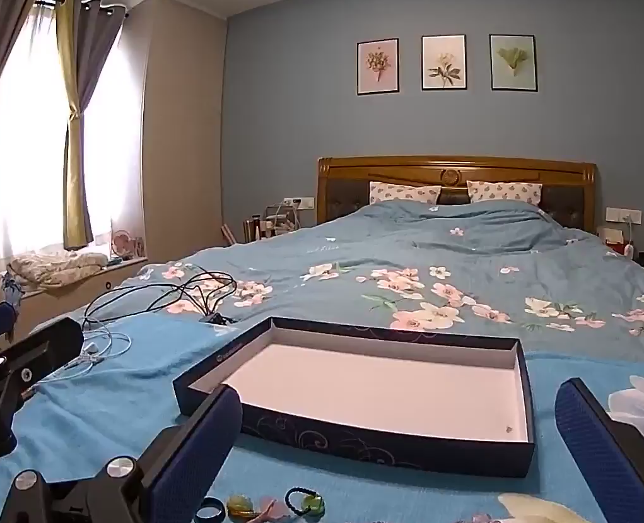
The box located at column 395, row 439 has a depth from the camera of 9.3 in.
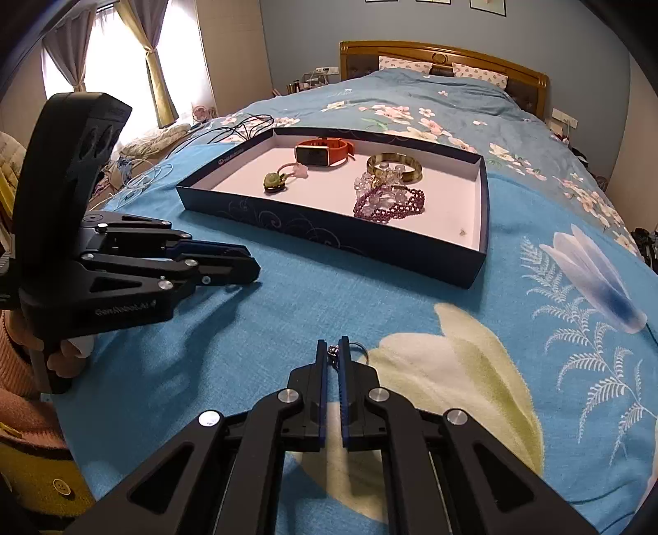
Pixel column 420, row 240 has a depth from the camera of 5.5 in.
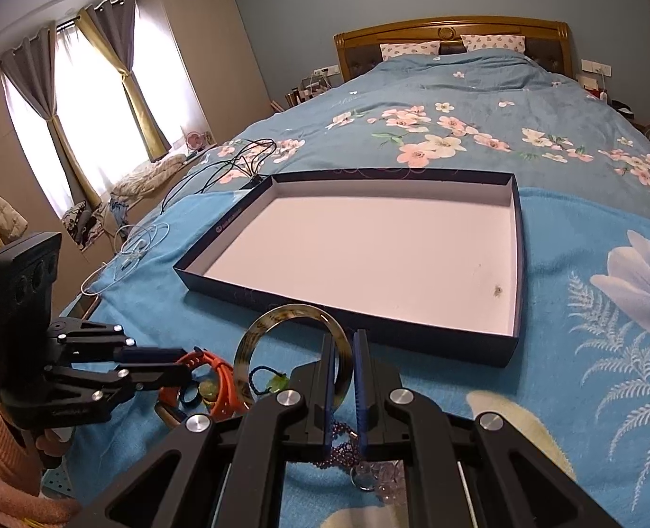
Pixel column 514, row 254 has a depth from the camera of 7.4 in.
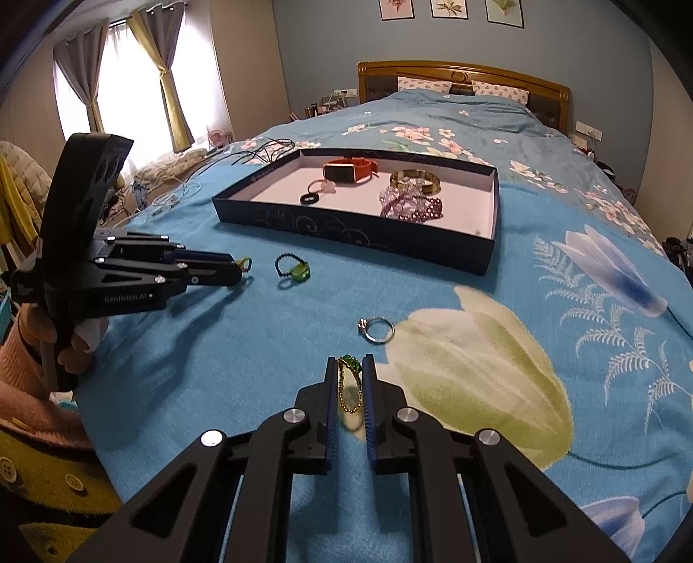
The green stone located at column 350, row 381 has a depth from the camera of 5.3 in.
